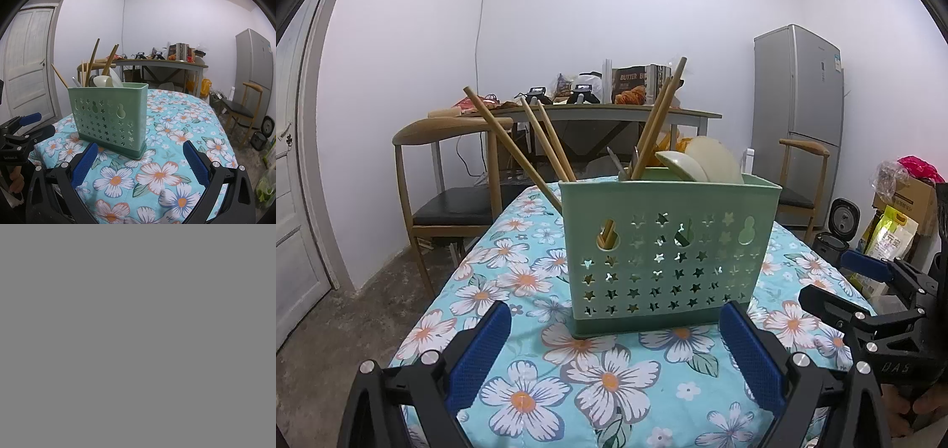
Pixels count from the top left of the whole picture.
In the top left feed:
Q1. What's the straight distance from pixel (143, 29) over to pixel (88, 121)?
A: 3.585 m
B: 5.280 m
C: 2.434 m
A1. C

Q2. camera to pixel (217, 153) distance pls
A: 0.314 m
B: 0.191 m
A2. B

Q3. What depth would a depth sensor at the camera report for pixel (143, 29)?
A: 1.778 m
B: 1.133 m
A3. A

Q4. Has pixel (139, 186) got more than 0.07 m of space between it and the camera?
A: Yes
B: No
A4. A

Q5. Looking at this photo, what's the depth of pixel (150, 33)?
A: 1.766 m
B: 1.001 m
C: 3.116 m
A5. A

Q6. What is the distance between the camera and pixel (166, 108)?
A: 0.226 m
B: 0.119 m
C: 0.428 m
A6. C

Q7. What's the depth to pixel (119, 141)?
A: 0.203 m
B: 0.092 m
A7. A

